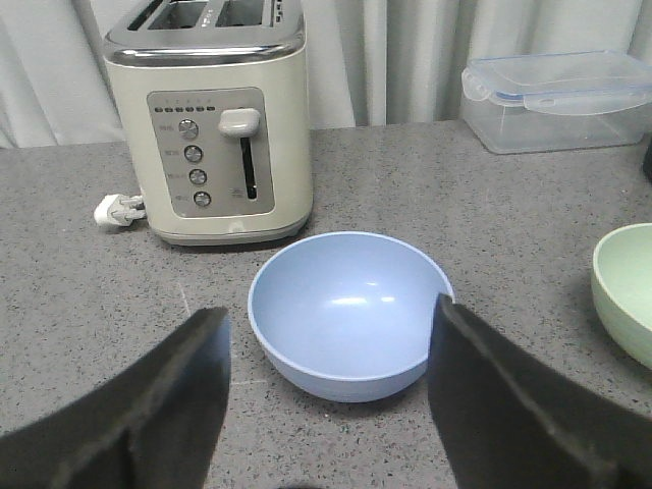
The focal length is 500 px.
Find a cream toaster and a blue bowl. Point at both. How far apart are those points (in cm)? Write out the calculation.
Cream toaster: pixel (207, 73), depth ≈ 34.9 cm
Blue bowl: pixel (342, 301), depth ≈ 38.2 cm
Difference across the image ≈ 18.9 cm
Depth difference = 38.2 − 34.9 = 3.3 cm
Distance = √(difference across the image² + depth difference²) = √(18.9² + 3.3²) = 19.2 cm
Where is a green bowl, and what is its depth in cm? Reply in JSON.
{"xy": [621, 277], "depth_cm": 37.7}
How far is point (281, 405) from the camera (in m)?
0.32
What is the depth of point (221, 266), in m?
0.44
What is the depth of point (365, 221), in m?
0.48
